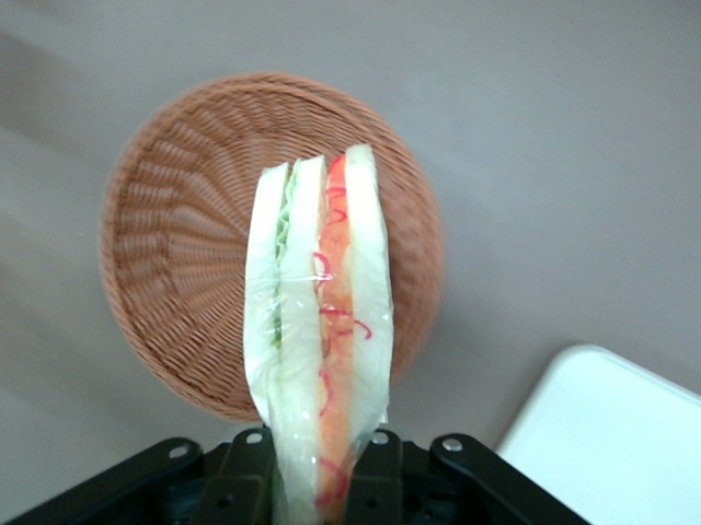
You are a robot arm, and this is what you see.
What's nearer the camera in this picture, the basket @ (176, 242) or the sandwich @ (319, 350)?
The sandwich.
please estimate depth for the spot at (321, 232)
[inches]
Approx. 6.0 inches.
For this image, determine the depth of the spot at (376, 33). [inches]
Approx. 14.5 inches.
